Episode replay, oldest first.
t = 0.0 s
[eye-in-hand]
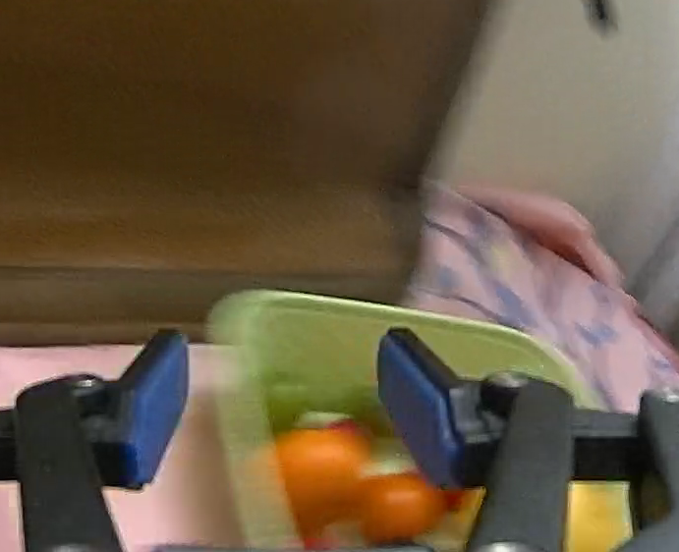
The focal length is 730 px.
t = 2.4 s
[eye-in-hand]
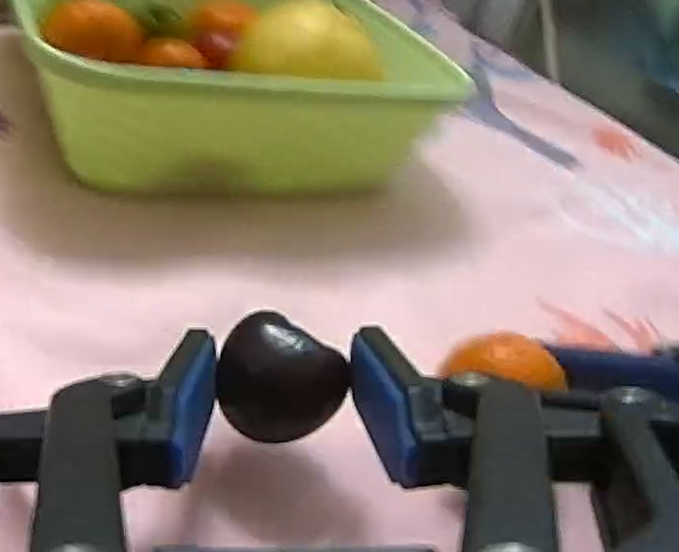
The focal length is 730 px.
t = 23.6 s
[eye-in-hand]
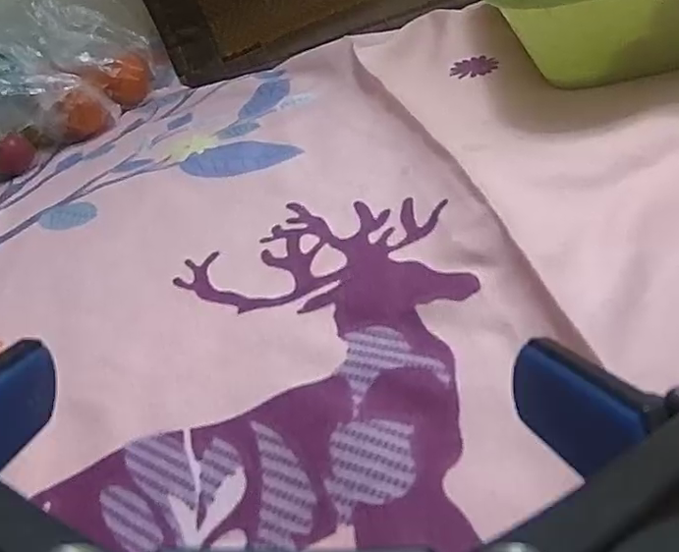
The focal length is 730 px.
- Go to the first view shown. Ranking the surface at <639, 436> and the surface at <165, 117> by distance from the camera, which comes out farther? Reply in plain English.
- I'd go with the surface at <165, 117>.
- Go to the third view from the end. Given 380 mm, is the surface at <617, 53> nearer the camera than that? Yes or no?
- no
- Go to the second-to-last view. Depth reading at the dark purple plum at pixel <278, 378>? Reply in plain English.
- Roughly 140 mm.
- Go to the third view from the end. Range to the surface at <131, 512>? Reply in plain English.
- Estimated at 236 mm.
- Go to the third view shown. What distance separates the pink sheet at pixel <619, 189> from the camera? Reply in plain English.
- Maybe 245 mm.
